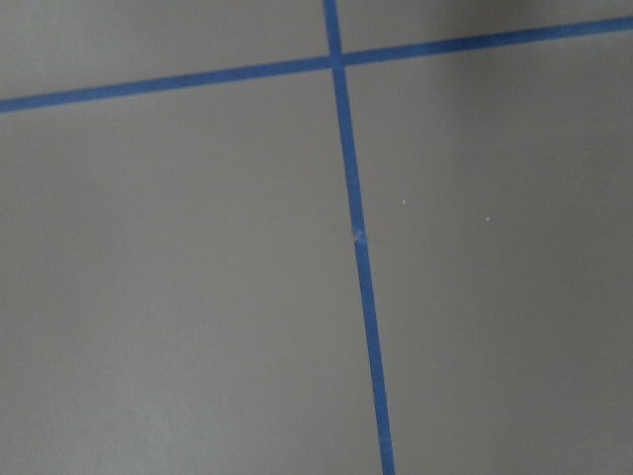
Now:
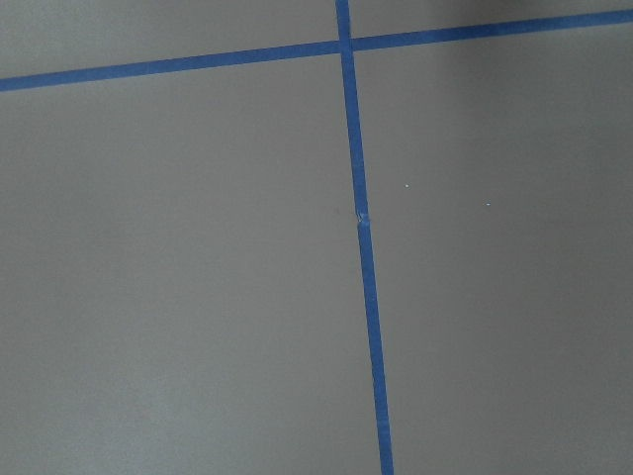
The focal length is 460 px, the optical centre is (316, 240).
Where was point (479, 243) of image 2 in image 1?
[477, 258]
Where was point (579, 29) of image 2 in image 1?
[574, 37]
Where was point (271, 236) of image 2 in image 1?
[267, 256]
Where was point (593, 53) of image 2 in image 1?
[589, 62]
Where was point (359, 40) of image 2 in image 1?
[350, 54]
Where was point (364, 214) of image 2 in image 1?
[361, 231]
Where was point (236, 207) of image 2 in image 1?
[230, 228]
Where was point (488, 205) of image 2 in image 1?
[485, 219]
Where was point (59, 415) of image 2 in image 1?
[58, 442]
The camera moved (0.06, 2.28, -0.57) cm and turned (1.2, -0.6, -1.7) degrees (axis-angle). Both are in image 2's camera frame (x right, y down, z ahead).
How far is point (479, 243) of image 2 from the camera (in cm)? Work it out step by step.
In image 1: (477, 258)
Lens distortion: small
Without the rotation = (477, 258) rotated by (-1.2, 0.6, 1.7) degrees = (482, 273)
Parallax in y = 273 − 243 = 30 px
Pixels from centre = 273 − 240 = 33 px
Depth = (focal length × move down − pixels from centre × move ahead) / parallax = (460 × 2.28 − 33 × (-0.57)) / 30 = (1048.8 − (-18.81)) / 30 = 1067.61 / 30 = 35.6 cm
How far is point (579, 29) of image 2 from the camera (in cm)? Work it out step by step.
In image 1: (574, 37)
Lens distortion: small
Without the rotation = (574, 37) rotated by (-1.2, 0.6, 1.7) degrees = (584, 55)
Parallax in y = 55 − 29 = 26 px
Pixels from centre = 55 − 240 = -185 px
Depth = (focal length × move down − pixels from centre × move ahead) / parallax = (460 × 2.28 − (-185) × (-0.57)) / 26 = (1048.8 − 105.45) / 26 = 943.35 / 26 = 36.3 cm
